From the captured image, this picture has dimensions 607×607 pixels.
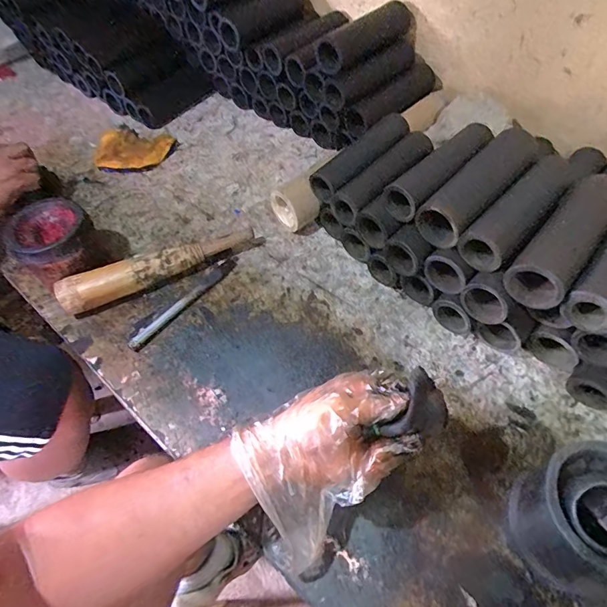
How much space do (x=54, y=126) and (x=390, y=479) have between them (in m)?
0.901

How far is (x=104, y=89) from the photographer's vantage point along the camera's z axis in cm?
91.2

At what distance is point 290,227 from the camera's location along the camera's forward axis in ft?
2.174

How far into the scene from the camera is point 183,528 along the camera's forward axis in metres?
0.349

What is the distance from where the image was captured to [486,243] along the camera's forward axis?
0.463 metres

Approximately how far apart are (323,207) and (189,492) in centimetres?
44.0

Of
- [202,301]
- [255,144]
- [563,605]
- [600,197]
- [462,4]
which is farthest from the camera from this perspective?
[255,144]

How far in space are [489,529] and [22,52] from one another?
4.172 ft

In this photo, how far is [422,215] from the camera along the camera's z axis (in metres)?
0.494

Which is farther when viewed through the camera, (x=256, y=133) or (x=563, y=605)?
(x=256, y=133)

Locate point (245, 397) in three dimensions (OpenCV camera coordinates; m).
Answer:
(-0.070, 0.115, 0.510)

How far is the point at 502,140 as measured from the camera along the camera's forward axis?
532 mm

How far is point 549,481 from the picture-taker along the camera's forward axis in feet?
1.130

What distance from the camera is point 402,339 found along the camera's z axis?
1.775 ft

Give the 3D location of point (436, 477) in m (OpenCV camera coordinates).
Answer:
(0.140, 0.183, 0.441)

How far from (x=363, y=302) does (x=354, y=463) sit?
0.831ft

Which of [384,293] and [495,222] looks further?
[384,293]

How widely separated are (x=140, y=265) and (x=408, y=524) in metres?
0.453

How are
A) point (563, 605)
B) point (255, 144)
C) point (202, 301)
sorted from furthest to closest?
point (255, 144)
point (202, 301)
point (563, 605)

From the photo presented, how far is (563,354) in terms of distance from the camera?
50.5 cm

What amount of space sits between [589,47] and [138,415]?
31.04 inches

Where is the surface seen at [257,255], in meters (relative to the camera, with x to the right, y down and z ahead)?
(-0.070, -0.074, 0.641)

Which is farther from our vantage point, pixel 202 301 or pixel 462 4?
pixel 462 4
